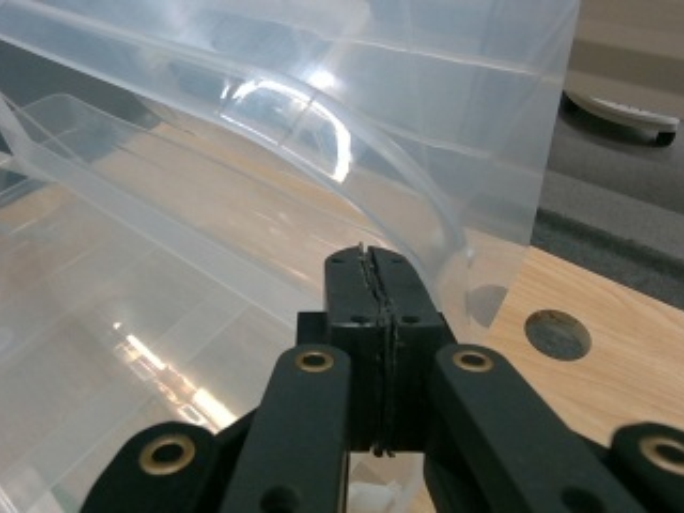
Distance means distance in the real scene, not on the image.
- What is the distance between point (627, 35) and point (672, 33), measured point to point?
- 0.086 m
- what depth is point (635, 165) at
- 1.536 m
- Point (616, 242) — depth?
- 1.295 m
- camera to point (571, 334) longer than camera to point (627, 35)? Answer yes or no.
- No
